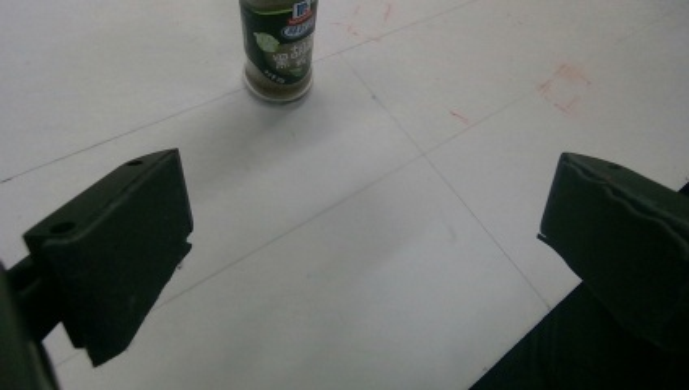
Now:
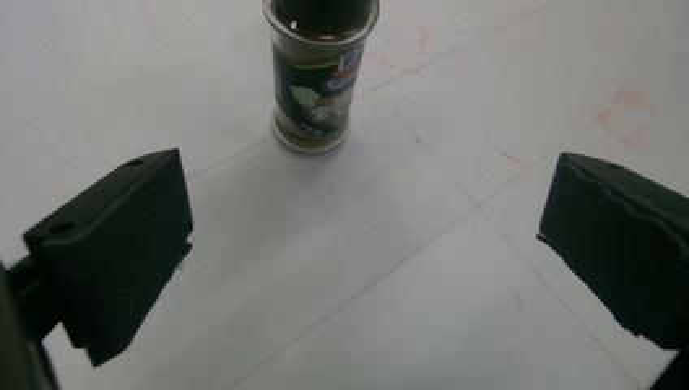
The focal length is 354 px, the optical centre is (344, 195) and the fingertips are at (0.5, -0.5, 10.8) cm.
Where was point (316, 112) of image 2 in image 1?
[277, 59]
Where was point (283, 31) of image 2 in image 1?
out of view
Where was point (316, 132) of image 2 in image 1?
[279, 80]
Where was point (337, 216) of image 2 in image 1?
[296, 156]
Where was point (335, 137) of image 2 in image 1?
[298, 88]
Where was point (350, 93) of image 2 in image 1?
[309, 44]
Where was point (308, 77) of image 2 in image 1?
[268, 23]
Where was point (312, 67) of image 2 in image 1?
[270, 13]
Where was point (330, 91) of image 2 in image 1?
[288, 39]
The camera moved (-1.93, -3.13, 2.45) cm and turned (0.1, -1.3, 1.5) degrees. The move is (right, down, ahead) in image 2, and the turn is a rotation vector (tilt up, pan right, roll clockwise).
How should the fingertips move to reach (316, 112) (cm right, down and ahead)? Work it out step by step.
Match in image 1: (277, 59)
Lens distortion: small
Without the rotation = (277, 59) rotated by (-0.1, 1.3, -1.5) degrees = (282, 62)
Parallax in y = 62 - 112 = -50 px
Pixels from centre = 62 - 195 = -133 px
Depth = (focal length * move down - pixels from centre * move ahead) / parallax = (354 * (-3.13) - (-133) * 2.45) / (-50) = (-1108.02 - (-325.85)) / (-50) = -782.17 / (-50) = 15.6 cm
Right of the camera = (x - centre x) * depth / focal length = (316 - 344) * 15.6 / 354 = -1.2 cm
Down from the camera = (y - centre y) * depth / focal length = (112 - 195) * 15.6 / 354 = -3.7 cm
From the fingertips = (right, down, depth) - fingertips = (-1.2, -3.7, 15.6) - (0.5, -0.5, 10.8) = (-1.7, -3.2, 4.8) cm
If I closed now, would that point be between the fingertips? no
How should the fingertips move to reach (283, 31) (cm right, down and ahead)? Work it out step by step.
Match in image 1: out of view, so can't triangulate
Depth by eye: about 12.3 cm
Right of the camera = (x - centre x) * depth / focal length = (283 - 344) * 12.3 / 354 = -2.1 cm
Down from the camera = (y - centre y) * depth / focal length = (31 - 195) * 12.3 / 354 = -5.7 cm
From the fingertips = (right, down, depth) - fingertips = (-2.1, -5.7, 12.3) - (0.5, -0.5, 10.8) = (-2.6, -5.2, 1.5) cm
If I closed now, would that point be between the fingertips? no
